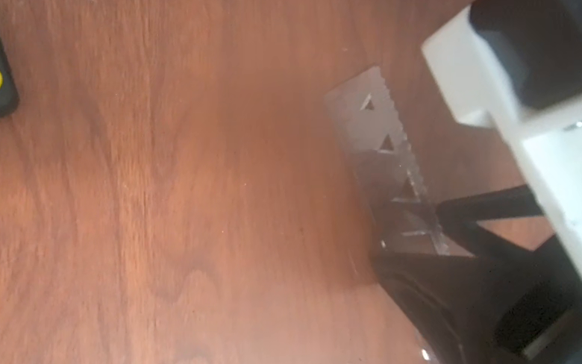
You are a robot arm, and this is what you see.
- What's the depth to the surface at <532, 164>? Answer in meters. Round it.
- Around 0.15 meters
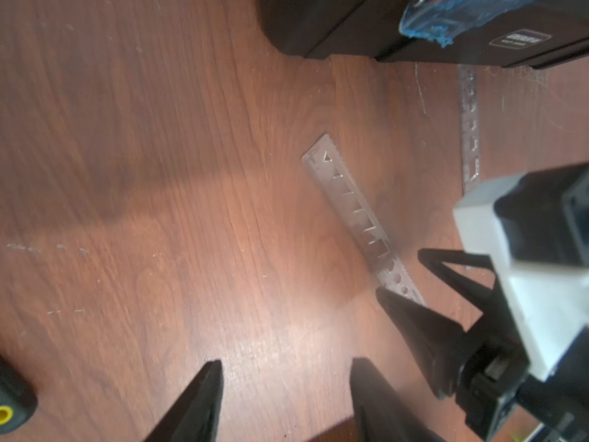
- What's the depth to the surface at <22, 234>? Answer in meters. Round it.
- Around 0.13 meters
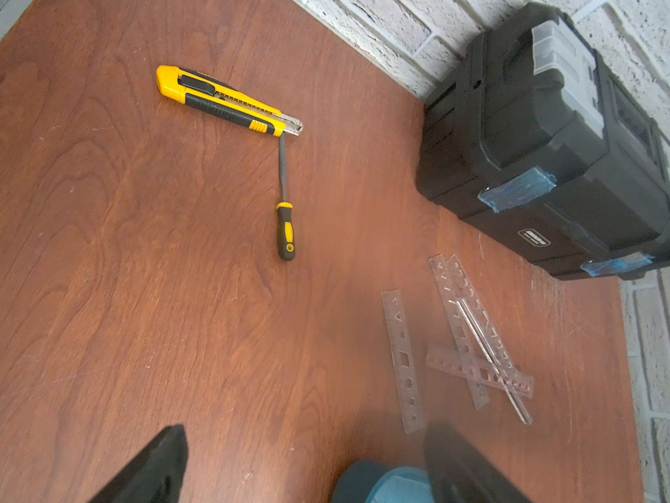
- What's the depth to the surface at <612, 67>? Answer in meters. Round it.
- Around 0.50 meters
